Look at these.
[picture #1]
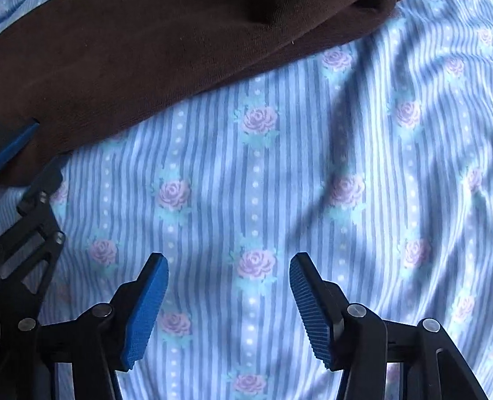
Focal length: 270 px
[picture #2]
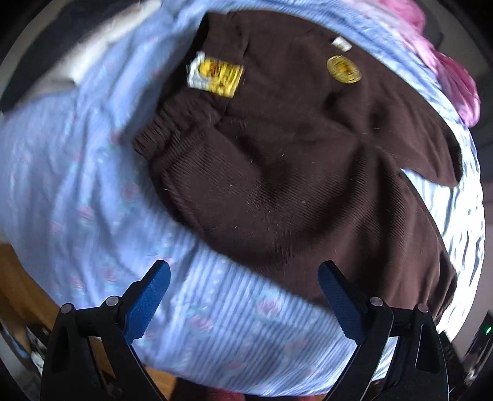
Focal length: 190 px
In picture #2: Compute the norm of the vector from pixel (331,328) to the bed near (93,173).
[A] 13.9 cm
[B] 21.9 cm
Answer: [B]
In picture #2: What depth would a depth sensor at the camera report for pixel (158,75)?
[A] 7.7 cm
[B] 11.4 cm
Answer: [B]
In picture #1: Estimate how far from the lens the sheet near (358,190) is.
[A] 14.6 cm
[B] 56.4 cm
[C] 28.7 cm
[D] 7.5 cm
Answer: [A]
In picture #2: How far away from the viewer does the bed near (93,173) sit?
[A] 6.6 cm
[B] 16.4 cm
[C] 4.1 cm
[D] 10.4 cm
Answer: [D]
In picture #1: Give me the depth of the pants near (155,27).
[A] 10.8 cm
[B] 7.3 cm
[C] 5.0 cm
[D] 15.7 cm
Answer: [D]
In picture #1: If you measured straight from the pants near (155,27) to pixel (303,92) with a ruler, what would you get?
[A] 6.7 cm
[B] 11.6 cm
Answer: [B]
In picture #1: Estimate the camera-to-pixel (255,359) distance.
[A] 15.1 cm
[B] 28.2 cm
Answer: [A]
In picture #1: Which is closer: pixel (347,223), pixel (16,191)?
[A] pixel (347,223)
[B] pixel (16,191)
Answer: [A]
